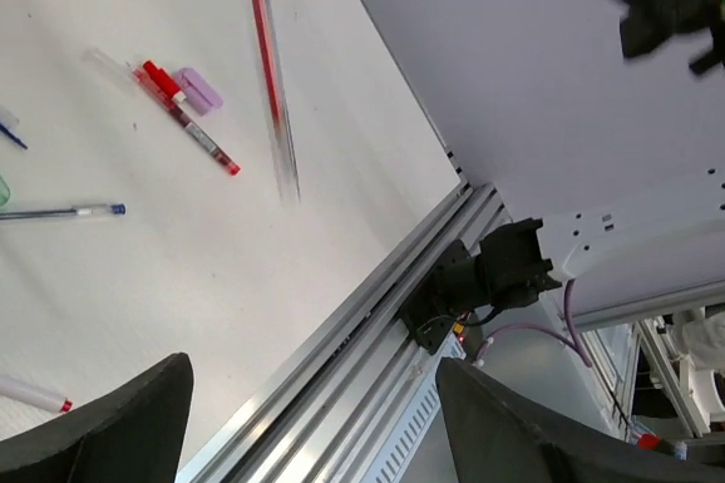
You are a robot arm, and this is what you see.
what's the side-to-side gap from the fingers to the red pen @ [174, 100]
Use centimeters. 12.9 to the left
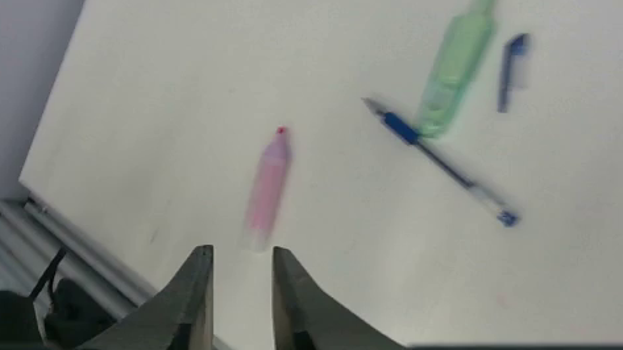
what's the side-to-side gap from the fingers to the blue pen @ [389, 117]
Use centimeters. 10.2 to the right
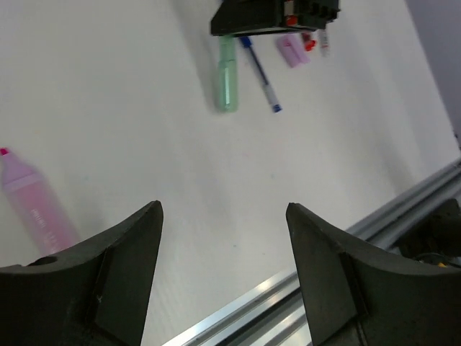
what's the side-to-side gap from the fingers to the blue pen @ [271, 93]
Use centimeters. 4.8 to the right
